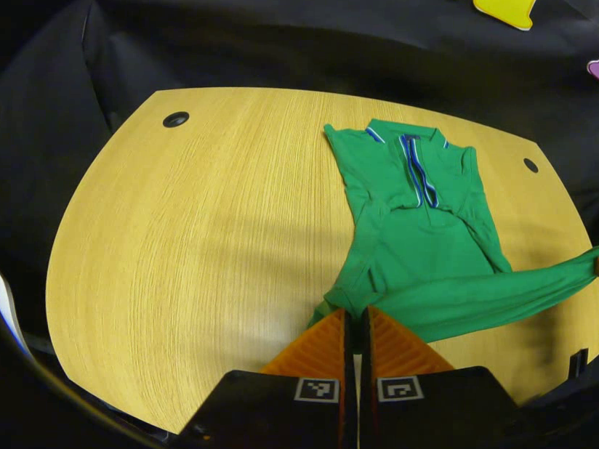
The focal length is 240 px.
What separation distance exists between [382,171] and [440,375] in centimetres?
26.1

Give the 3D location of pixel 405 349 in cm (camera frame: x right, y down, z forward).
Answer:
(4.4, 6.5, 8.3)

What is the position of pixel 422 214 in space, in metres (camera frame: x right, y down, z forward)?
(0.135, -0.012, 0.230)

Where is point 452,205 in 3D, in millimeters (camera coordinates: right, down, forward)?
(179, -26, 230)

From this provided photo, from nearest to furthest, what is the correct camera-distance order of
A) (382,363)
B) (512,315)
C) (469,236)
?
1. (382,363)
2. (512,315)
3. (469,236)

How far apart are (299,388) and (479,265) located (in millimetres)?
238

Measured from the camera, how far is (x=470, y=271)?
193 mm

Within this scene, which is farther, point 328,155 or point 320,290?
point 328,155

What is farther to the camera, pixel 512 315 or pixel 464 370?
pixel 512 315

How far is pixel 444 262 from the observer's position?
0.20 meters

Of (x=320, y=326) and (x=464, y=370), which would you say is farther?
(x=320, y=326)

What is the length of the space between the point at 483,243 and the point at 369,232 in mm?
140

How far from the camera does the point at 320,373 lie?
0.08 meters

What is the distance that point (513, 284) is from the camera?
0.16 m

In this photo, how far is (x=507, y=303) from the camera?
155 millimetres

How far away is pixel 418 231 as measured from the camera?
0.22m

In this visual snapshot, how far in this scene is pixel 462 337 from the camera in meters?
0.16

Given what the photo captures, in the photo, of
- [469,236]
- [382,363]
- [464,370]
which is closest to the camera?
[464,370]

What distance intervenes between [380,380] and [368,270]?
0.15m

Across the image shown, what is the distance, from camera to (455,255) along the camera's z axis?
0.20 metres

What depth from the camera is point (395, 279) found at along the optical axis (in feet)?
0.64

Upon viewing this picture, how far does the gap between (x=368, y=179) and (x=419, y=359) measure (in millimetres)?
227

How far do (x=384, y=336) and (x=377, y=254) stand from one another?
122mm
